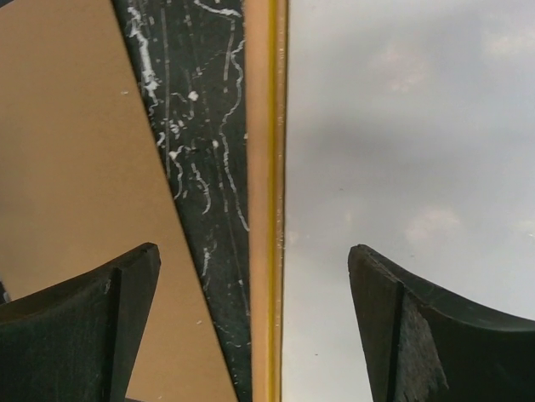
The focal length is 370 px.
Input: What is the remaining forward travel for the fingers to reach the brown backing board seen at (x=25, y=97)? Report lengths in centimeters.
Output: 20.1 cm
